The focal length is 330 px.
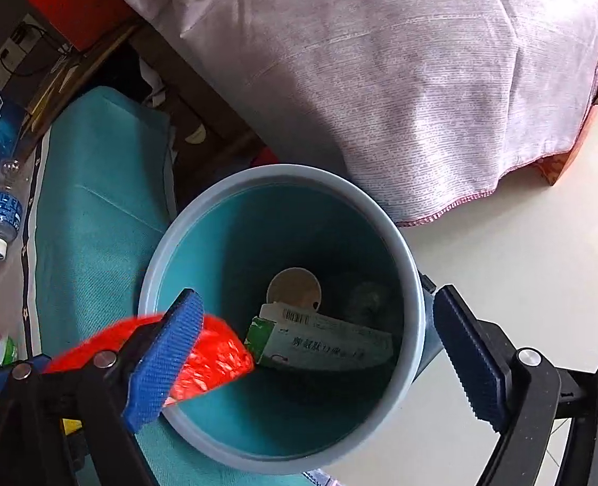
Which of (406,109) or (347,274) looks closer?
(406,109)

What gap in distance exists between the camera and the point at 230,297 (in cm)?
37.1

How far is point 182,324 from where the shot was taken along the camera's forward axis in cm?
10.4

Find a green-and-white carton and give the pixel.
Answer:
[323,341]

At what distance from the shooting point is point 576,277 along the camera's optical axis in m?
0.462

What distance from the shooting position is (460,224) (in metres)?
0.597

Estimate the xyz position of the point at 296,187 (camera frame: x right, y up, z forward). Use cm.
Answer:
(-0.2, 4.3, 25.4)

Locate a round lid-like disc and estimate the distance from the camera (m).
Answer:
(294, 291), 0.399 m

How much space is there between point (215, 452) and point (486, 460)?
527 mm

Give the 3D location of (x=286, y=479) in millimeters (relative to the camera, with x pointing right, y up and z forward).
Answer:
(-16, -236, 262)

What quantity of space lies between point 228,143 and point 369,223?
53.3 cm

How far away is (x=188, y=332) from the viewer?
0.108m

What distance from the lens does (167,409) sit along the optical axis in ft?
0.745

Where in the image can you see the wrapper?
(211, 357)

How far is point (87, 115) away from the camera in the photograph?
0.395 metres

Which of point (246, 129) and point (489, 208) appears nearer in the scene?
point (489, 208)

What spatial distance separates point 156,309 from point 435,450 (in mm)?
536

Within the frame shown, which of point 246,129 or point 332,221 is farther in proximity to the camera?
point 246,129

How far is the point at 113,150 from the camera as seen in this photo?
0.407 meters

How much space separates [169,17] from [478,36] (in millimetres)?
395
